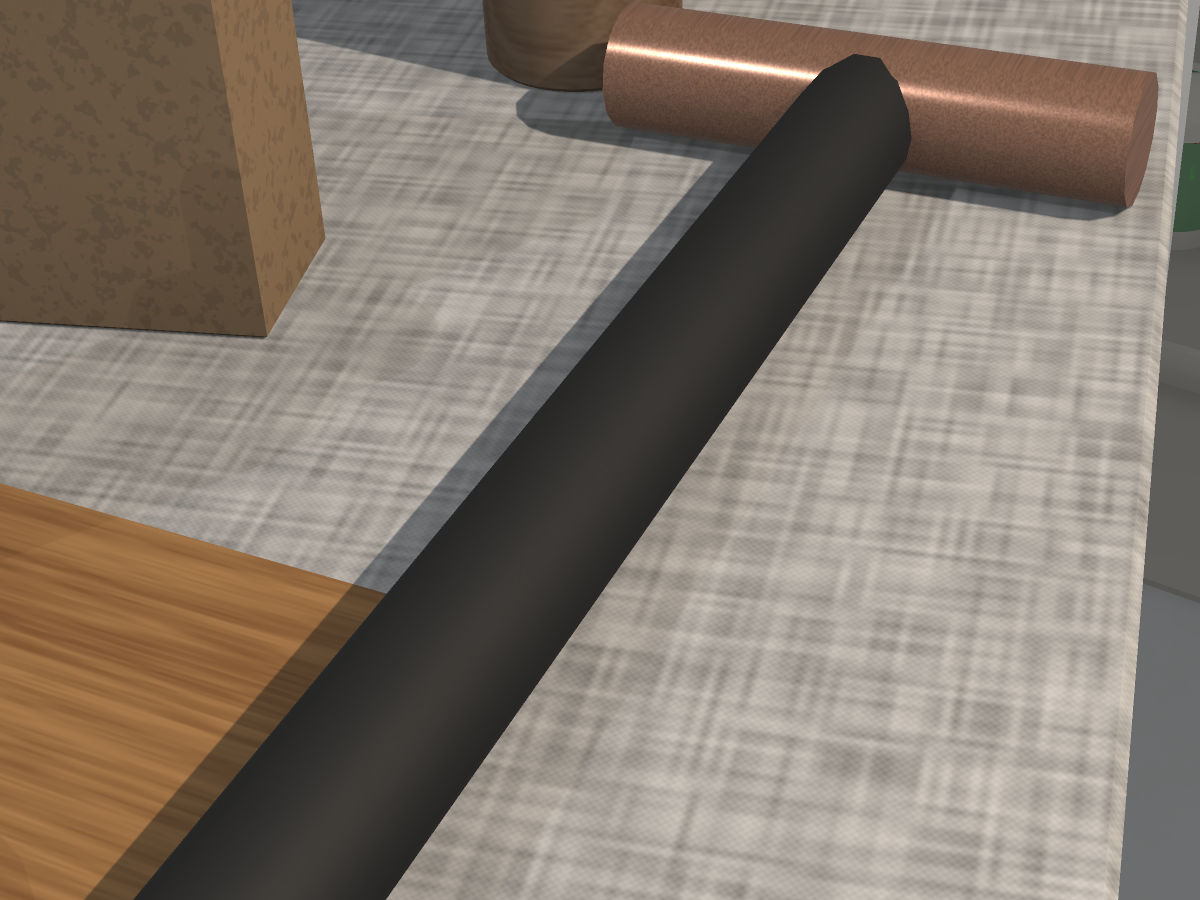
distance between the hammer at (637, 411) and the surface at (795, 190) = 7.4 centimeters
dist the surface at (893, 708) to the surface at (302, 220) = 16.7 centimeters
depth to the hammer at (637, 411) = 32.7 centimeters
